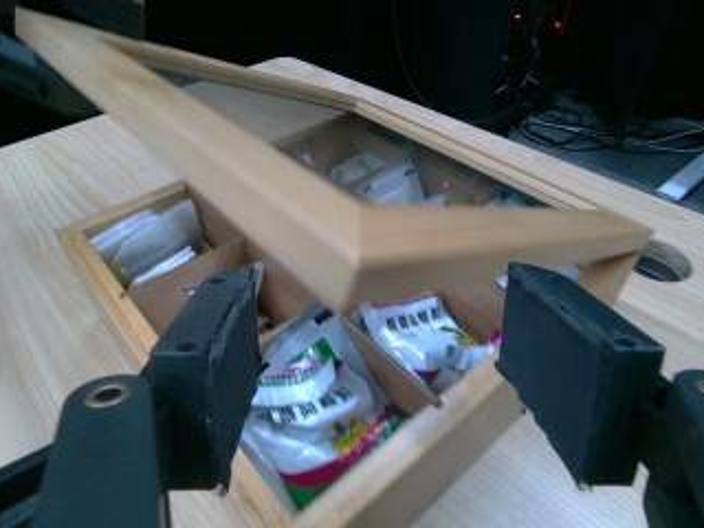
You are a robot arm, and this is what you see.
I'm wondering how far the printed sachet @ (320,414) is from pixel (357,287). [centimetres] 12.0 centimetres
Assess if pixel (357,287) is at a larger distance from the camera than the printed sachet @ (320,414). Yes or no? no
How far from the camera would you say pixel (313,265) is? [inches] 3.6 inches
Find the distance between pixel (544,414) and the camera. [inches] 3.3 inches
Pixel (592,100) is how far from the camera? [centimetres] 176.6 centimetres
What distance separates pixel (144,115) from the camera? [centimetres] 14.8 centimetres
